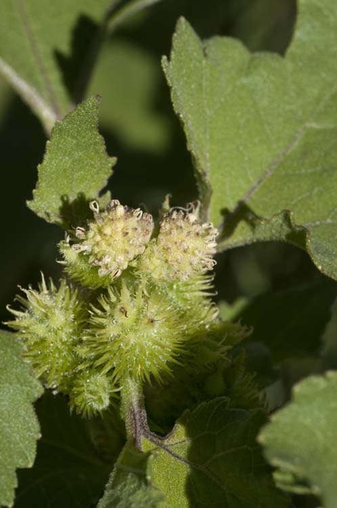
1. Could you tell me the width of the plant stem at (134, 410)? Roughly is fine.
3 mm.
